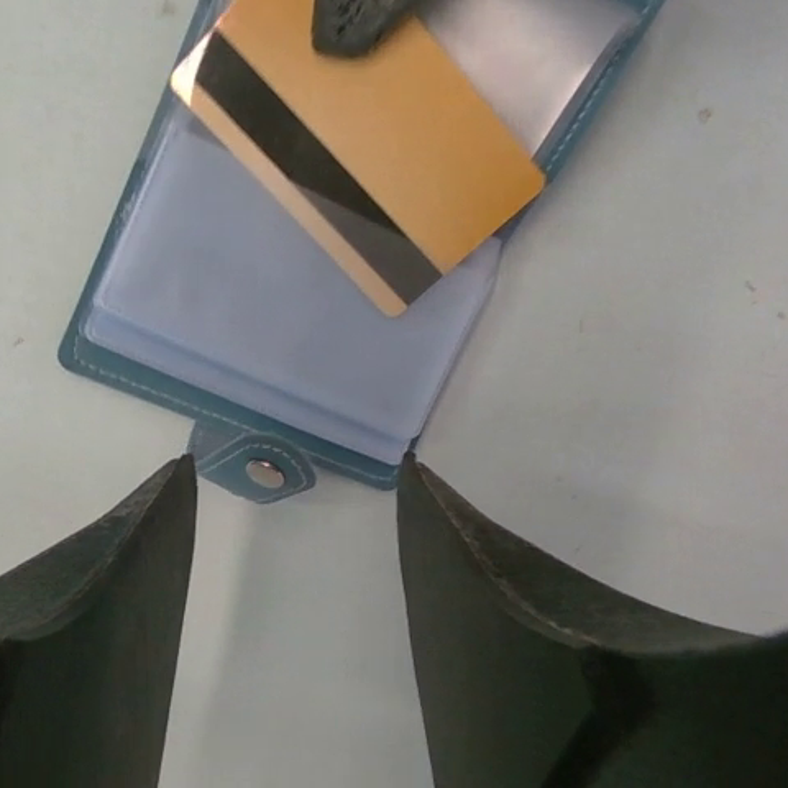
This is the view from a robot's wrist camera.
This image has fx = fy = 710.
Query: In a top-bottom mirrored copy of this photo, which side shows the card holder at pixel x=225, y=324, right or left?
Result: Left.
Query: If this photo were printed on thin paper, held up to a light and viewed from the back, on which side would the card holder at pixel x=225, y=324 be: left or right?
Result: Right.
